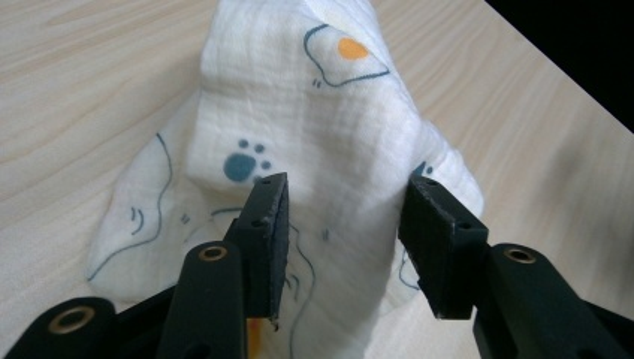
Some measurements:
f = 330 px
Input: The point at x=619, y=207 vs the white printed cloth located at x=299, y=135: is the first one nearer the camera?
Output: no
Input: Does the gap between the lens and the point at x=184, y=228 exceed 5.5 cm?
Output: yes
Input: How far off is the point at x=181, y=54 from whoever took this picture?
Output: 18.0 cm
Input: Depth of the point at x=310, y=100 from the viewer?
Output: 10.7 cm
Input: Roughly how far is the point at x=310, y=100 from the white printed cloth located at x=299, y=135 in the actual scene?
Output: 1.2 cm
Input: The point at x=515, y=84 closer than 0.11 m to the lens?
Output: no
